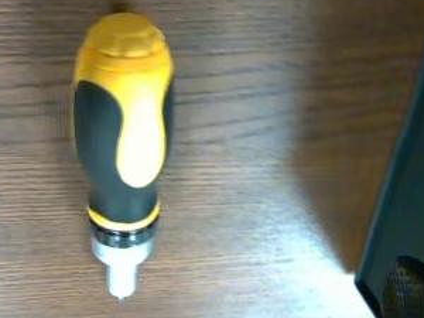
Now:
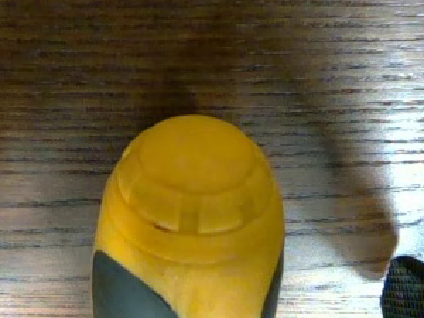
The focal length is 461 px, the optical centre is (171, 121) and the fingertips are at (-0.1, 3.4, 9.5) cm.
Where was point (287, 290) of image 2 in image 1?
[189, 144]
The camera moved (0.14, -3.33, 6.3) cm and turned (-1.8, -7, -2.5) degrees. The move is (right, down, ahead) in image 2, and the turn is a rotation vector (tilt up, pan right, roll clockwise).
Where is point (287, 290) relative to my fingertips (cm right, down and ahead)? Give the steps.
Same point in image 1: (189, 144)
Lens distortion: small
With the camera's turn undone = (189, 144) rotated by (1.8, 7, 2.5) degrees = (245, 132)
Shift in y = 132 - 290 = -158 px
Pixels from centre = 132 - 121 = 11 px
Depth = (focal length * move down - pixels from centre * move ahead) / shift = (461 * (-3.33) - 11 * 6.3) / (-158) = (-1535.13 - 69.3) / (-158) = -1604.43 / (-158) = 10.2 cm
Right of the camera = (x - centre x) * depth / focal length = (287 - 171) * 10.2 / 461 = 2.6 cm
Down from the camera = (y - centre y) * depth / focal length = (290 - 121) * 10.2 / 461 = 3.7 cm
Offset = (right, down, depth) - fingertips = (2.6, 3.7, 10.2) - (-0.1, 3.4, 9.5) = (2.7, 0.3, 0.7) cm
Between the fingers? maybe
